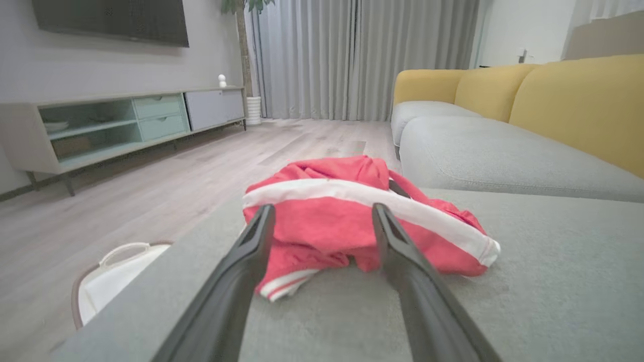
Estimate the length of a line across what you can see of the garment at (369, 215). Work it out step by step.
True size ≈ 11.7 cm
Endpoints: (362, 155), (376, 269)
Apparent size = sqrt((376 - 362)^2 + (269 - 155)^2) = 115 px
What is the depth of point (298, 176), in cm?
27.3
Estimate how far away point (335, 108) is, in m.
3.675
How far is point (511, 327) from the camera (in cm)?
19.4
